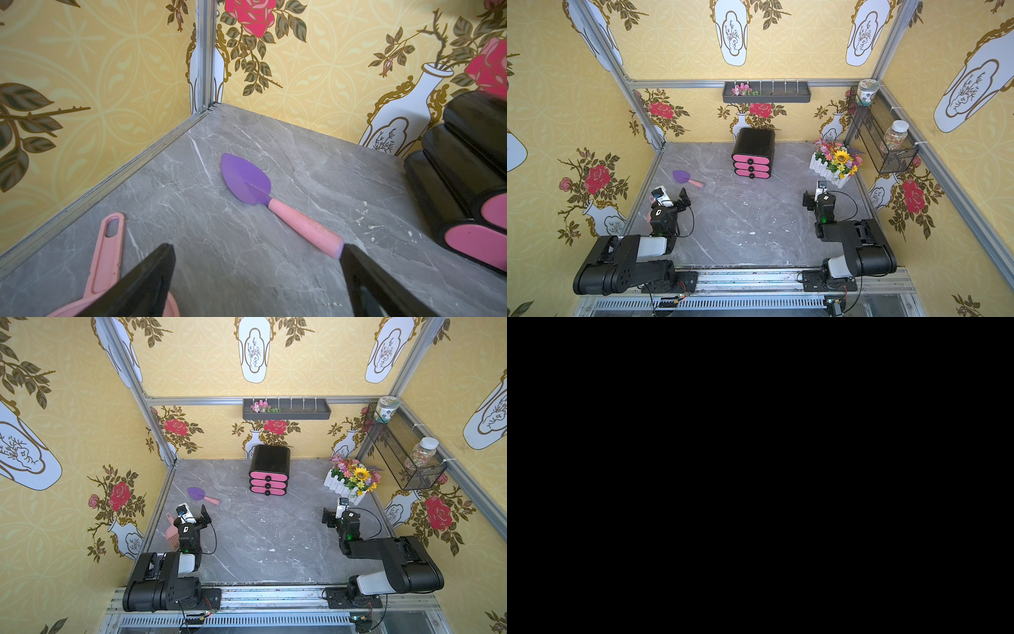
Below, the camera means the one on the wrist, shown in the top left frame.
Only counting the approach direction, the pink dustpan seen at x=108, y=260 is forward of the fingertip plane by 50 millimeters.
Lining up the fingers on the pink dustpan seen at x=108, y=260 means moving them 147 millimeters left and 81 millimeters down.
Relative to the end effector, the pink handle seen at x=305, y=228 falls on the right.
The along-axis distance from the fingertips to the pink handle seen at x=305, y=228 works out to 95 millimeters.
